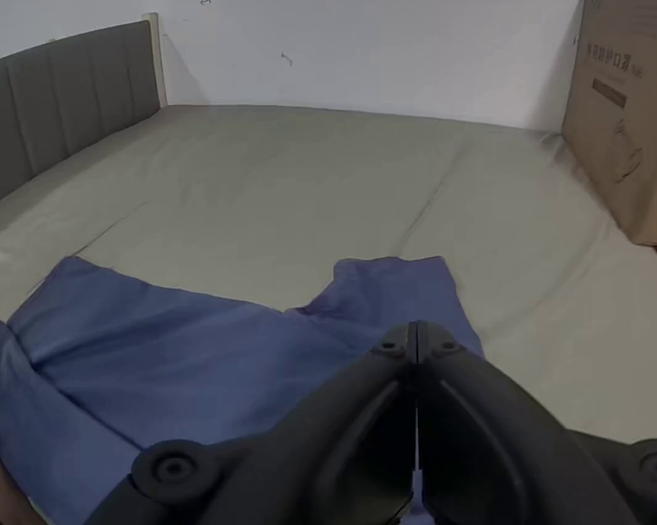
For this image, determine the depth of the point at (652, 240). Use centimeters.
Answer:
The point at (652, 240) lies at roughly 43.5 centimetres from the camera.
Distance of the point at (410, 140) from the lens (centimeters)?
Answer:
The range from the camera to the point at (410, 140) is 83.7 centimetres.
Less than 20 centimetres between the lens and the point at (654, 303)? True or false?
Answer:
False.
